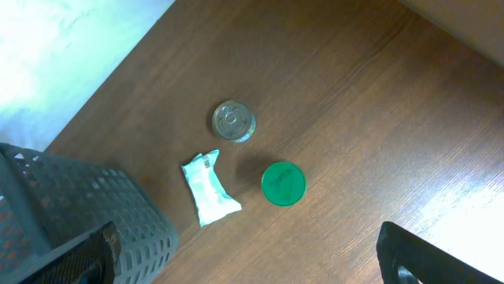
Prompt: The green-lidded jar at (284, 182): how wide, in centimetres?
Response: I'd put it at 7 cm.

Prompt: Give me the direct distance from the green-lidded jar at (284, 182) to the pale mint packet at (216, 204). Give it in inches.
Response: approx 6 in

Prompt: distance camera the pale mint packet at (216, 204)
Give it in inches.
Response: It's about 18 in away.

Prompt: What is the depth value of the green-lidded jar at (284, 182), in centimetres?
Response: Looks like 38 cm.

